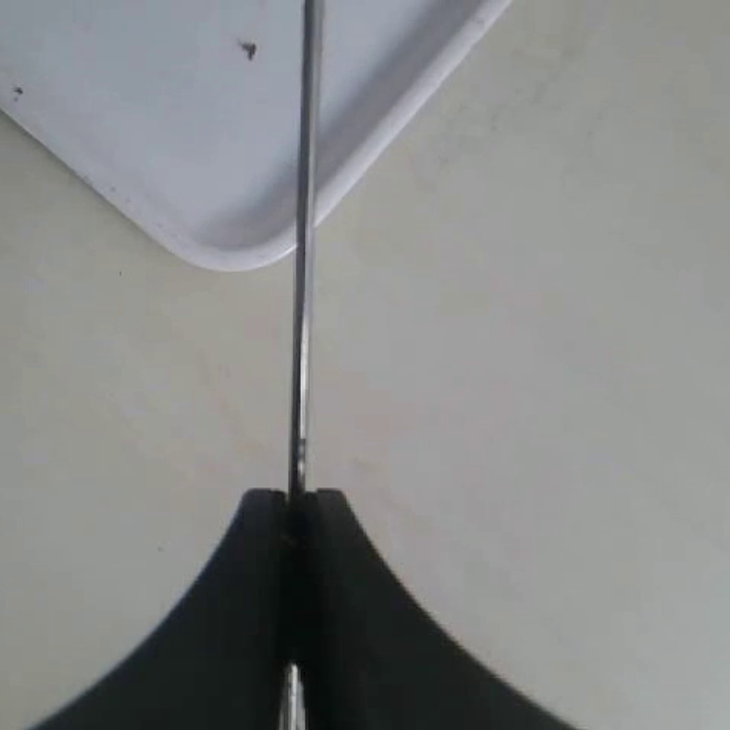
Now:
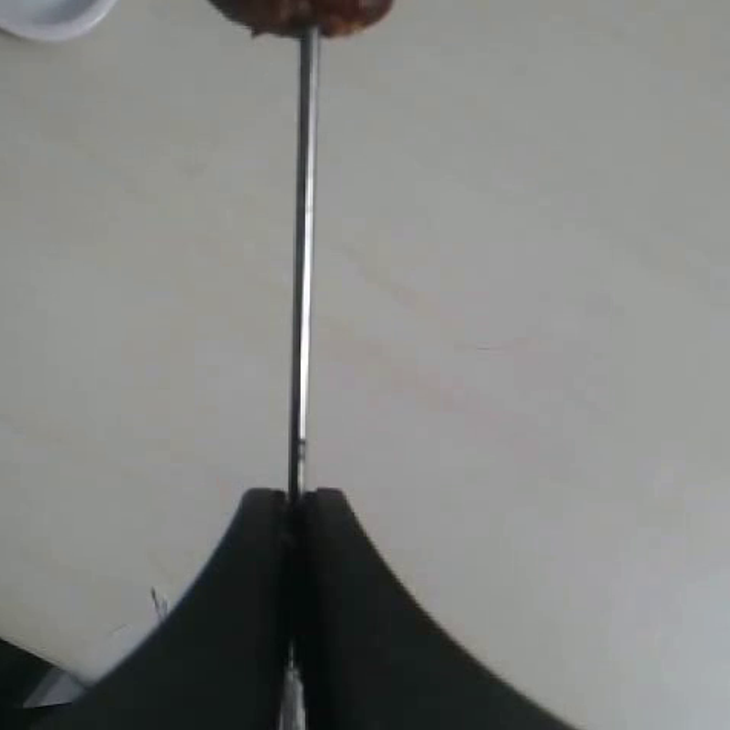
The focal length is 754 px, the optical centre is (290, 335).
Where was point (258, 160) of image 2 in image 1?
[448, 467]
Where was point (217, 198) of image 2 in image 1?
[382, 509]
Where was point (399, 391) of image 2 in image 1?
out of view
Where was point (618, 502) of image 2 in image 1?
out of view
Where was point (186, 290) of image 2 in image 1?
hidden
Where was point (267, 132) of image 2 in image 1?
[469, 431]
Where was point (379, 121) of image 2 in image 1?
[627, 447]
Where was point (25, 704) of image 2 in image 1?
out of view
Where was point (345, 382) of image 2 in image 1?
out of view
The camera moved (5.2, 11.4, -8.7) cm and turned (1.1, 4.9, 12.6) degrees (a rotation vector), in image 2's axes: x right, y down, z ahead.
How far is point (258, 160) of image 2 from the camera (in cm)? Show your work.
In image 1: (448, 467)
Lens distortion: small
With the camera's turn undone = (448, 467) rotated by (-1.1, -4.9, -12.6) degrees = (409, 449)
Disparity in y = 449 − 160 = 289 px
Pixels from centre = 449 − 335 = 114 px
Depth = (focal length × move down − pixels from centre × move ahead) ÷ disparity = (754 × 11.4 − 114 × (-8.7)) ÷ 289 = (8595.6 − (-991.8)) ÷ 289 = 9587.4 ÷ 289 = 33.2 cm
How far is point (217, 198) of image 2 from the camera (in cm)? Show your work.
In image 1: (382, 509)
Lens distortion: small
With the camera's turn undone = (382, 509) rotated by (-1.1, -4.9, -12.6) degrees = (355, 505)
Disparity in y = 505 − 198 = 307 px
Pixels from centre = 505 − 335 = 170 px
Depth = (focal length × move down − pixels from centre × move ahead) ÷ disparity = (754 × 11.4 − 170 × (-8.7)) ÷ 307 = (8595.6 − (-1479)) ÷ 307 = 10074.6 ÷ 307 = 32.8 cm
